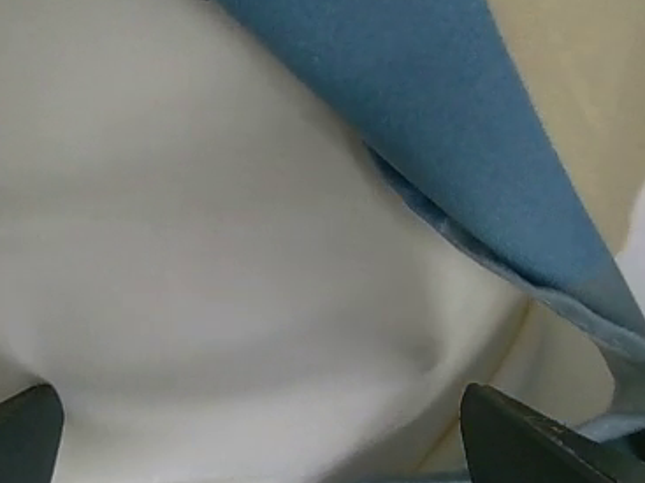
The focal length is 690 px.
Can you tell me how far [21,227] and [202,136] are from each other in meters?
0.04

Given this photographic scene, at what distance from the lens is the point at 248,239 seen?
145 mm

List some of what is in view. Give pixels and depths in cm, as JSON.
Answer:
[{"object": "cream pillow", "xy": [141, 237], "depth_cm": 13.5}]

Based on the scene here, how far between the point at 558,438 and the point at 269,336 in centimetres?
6.8

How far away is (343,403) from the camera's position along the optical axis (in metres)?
0.17

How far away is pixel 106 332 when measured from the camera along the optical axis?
13.9 centimetres

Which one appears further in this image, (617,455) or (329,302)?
(329,302)

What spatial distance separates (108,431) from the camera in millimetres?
149

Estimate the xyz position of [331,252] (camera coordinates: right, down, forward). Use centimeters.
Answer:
(0.2, 0.3, 15.4)

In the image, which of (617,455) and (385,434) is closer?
(617,455)

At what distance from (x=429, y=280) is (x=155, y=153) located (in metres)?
0.07

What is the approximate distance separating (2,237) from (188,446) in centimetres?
6.7

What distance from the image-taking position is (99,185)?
0.412 feet

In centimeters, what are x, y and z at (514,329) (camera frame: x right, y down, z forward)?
(5.1, 2.4, 18.9)

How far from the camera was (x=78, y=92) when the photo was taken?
117 millimetres

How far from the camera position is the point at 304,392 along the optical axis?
6.53 inches

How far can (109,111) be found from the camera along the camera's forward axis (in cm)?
12.0
